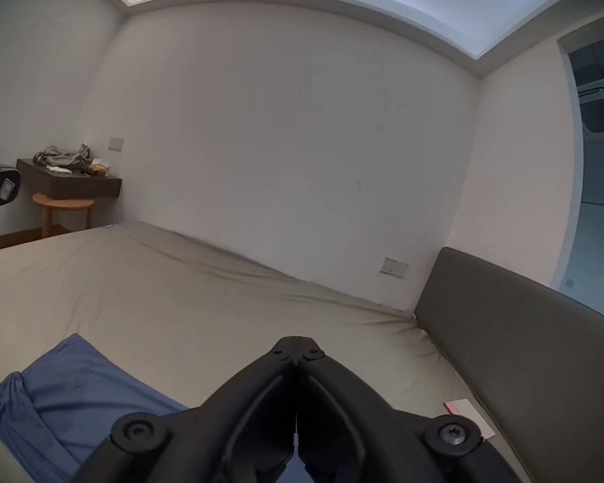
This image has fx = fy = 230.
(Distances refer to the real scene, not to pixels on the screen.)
(1) How far is it from the spot at <380, 194> over to the spot at <241, 266>? Roughly is fine.
Solution: 0.9 metres
(2) How far is it from the spot at <277, 45> over to the spot at <145, 90>? Roughly is fine.
Solution: 1.0 metres
(3) How far is it from the spot at <283, 199> over to the spot at <345, 286>? Roughly is fine.
Solution: 0.7 metres
(4) Quick sanity check: the spot at <283, 199> more than 0.7 metres out from the camera?
Solution: Yes
